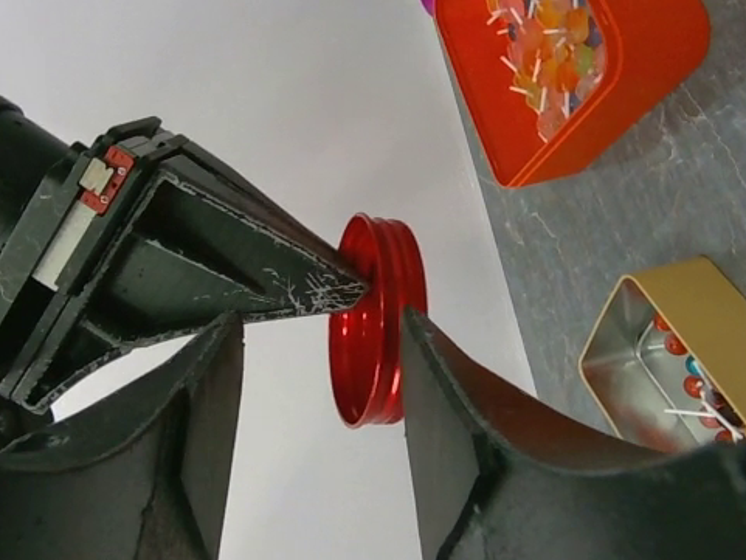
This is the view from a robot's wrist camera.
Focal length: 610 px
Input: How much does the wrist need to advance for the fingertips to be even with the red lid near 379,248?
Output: roughly 0.9 inches
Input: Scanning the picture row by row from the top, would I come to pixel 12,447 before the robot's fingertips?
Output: no
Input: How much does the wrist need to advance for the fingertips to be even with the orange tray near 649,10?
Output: roughly 8.4 inches
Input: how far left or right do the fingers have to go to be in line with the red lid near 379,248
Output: 0.6 inches to the right
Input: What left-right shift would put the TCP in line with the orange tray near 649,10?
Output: 6.6 inches to the right
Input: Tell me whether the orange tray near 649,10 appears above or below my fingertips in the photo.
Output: above
